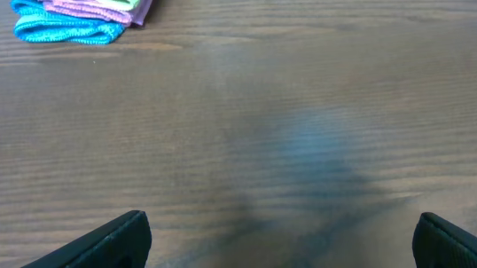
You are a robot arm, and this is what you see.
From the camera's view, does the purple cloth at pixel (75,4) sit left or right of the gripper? Left.
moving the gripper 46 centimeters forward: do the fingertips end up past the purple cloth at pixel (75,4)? Yes.
